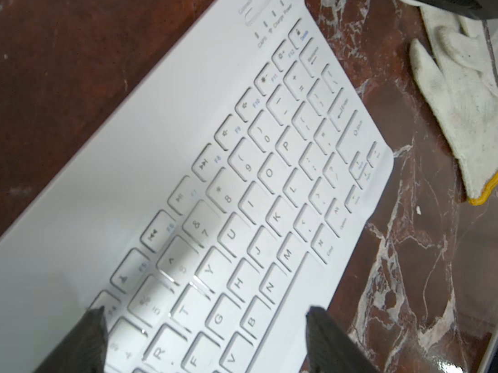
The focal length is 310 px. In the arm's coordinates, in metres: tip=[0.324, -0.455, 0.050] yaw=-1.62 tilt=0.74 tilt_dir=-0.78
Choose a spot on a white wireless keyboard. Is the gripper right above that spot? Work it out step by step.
White wireless keyboard: pixel (196, 225)
Going straight down, the gripper lands at: (164, 289)
Error right in the picture ≈ 0.014 m
Error up in the picture ≈ 0.023 m
Picture right, in the arm's axes = (cos(yaw), sin(yaw)) = (cos(-1.62), sin(-1.62)) = (-0.049, -0.999)
Picture up, in the arm's axes = (-sin(yaw), cos(yaw)) = (0.999, -0.049)
Move = error right * picture right + error up * picture up = 0.014 * (-0.049, -0.999) + 0.023 * (0.999, -0.049) = (0.022, -0.015) m
Target = tip + move = (0.324, -0.455) + (0.022, -0.015) = (0.346, -0.470) m
Distance to move = sqrt(0.022^2 + (-0.015)^2) = 0.027 m
Lined up (within 0.02 m)? 0.027 >= 0.02, so no
